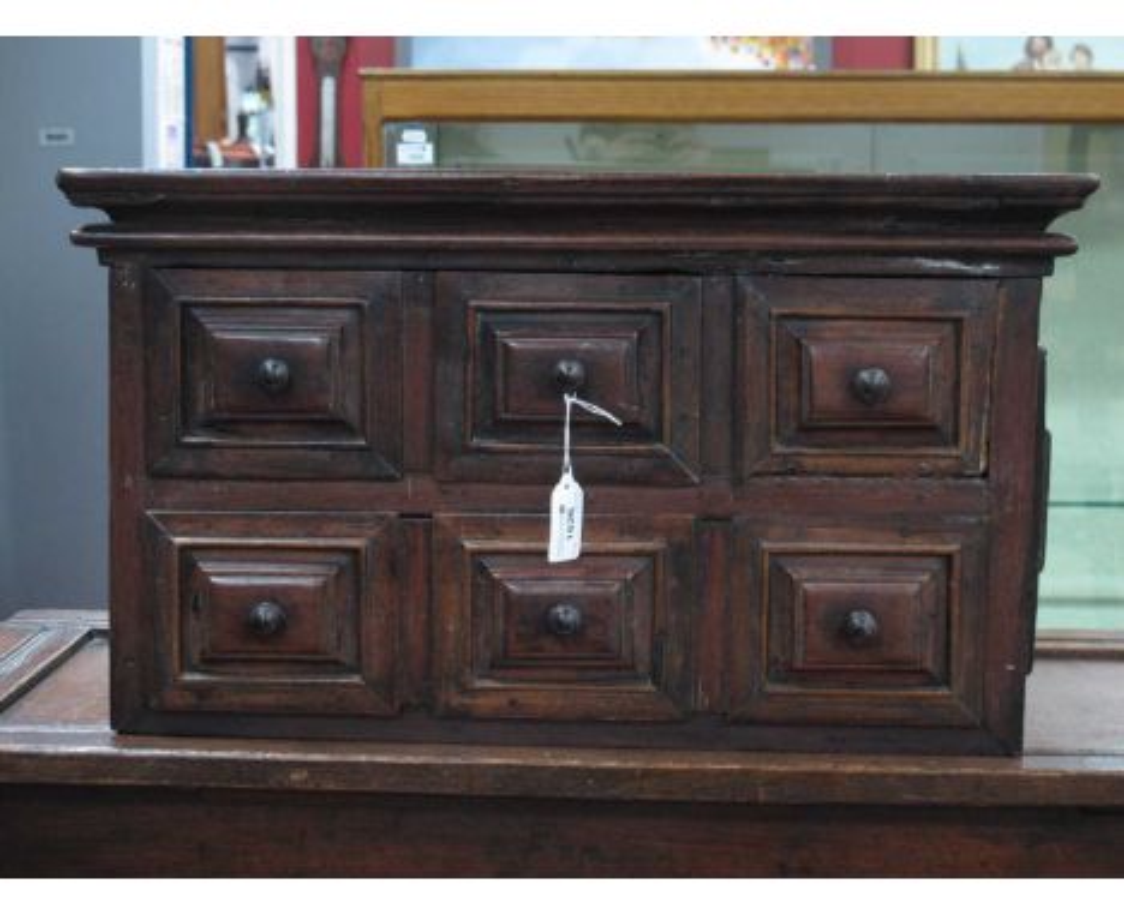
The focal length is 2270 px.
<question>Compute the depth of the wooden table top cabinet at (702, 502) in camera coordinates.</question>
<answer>1254 millimeters</answer>
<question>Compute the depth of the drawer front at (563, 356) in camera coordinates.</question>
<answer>1247 millimeters</answer>
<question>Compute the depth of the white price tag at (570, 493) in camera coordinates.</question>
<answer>1240 millimeters</answer>
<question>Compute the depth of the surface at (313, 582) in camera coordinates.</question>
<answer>1264 millimeters</answer>
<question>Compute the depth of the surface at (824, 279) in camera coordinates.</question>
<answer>1245 millimeters</answer>
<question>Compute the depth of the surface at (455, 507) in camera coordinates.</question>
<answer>1261 millimeters</answer>
